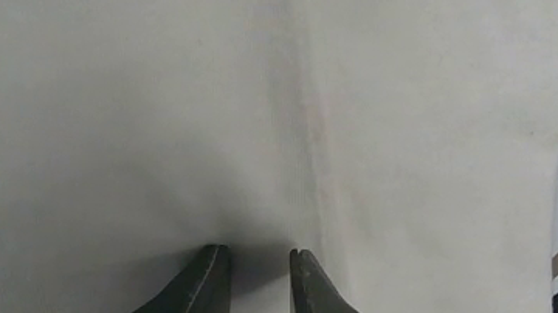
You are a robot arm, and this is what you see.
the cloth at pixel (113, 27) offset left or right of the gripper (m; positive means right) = -0.026
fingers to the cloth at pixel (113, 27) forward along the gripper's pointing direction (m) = 0.018
